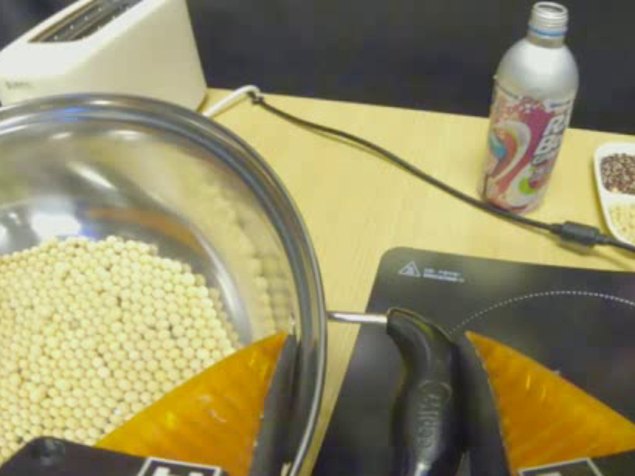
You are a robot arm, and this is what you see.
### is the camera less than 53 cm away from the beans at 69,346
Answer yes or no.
Yes

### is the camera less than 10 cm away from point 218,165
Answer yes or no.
No

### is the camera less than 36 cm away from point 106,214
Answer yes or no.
Yes

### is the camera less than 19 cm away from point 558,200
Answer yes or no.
No

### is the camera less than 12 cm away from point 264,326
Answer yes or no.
No

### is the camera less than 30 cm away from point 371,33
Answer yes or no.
No

